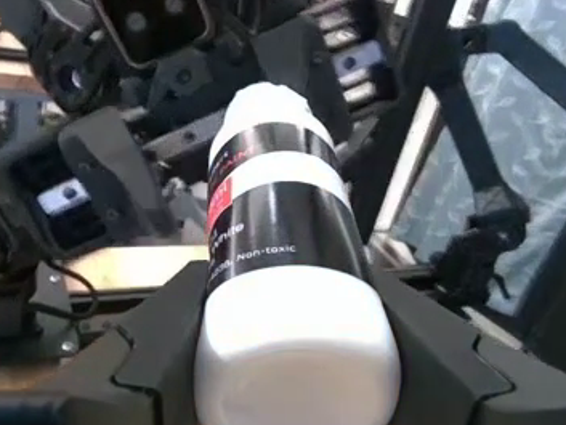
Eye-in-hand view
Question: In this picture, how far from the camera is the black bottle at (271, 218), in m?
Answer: 0.094

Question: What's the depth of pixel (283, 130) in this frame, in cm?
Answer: 12.3

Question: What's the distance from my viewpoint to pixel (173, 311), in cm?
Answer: 8.1

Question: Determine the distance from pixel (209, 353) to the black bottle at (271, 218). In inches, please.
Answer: 1.1

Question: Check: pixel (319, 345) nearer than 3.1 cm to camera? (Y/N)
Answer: N

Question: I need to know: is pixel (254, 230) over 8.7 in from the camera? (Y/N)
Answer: N

